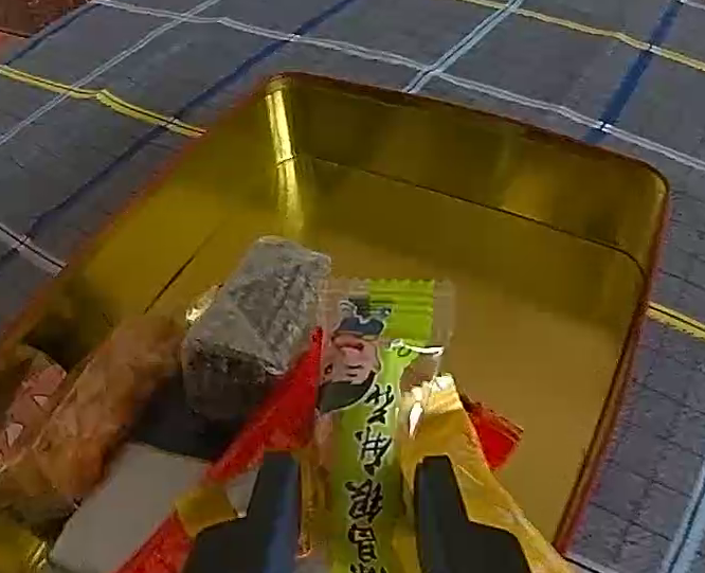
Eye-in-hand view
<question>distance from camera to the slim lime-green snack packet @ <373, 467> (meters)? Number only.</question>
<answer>0.117</answer>
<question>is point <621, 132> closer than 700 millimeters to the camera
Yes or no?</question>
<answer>yes</answer>
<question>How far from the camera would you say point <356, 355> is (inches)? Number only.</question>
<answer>5.1</answer>
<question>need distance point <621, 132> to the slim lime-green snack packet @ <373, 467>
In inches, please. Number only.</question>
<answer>10.4</answer>
